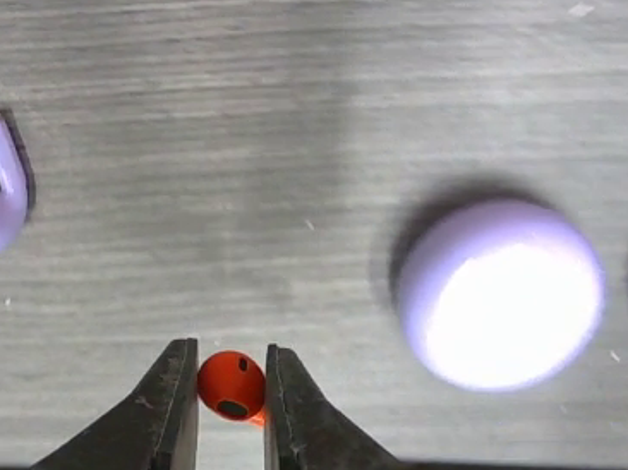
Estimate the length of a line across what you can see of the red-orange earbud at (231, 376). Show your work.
Real size ≈ 1.5 cm
Edge pixels: (231, 350), (231, 421)
Apparent size = 421 − 350 = 71 px
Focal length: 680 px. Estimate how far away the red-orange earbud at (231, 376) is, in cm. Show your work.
Distance from the camera = focal length × real size / apparent size = 680 × 1.5 / 71 = 14.4 cm
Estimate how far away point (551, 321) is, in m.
0.16
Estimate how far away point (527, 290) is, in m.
0.16
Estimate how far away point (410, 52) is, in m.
0.15
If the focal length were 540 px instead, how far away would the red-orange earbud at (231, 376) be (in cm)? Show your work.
Distance from the camera = focal length × real size / apparent size = 540 × 1.5 / 71 = 11.4 cm
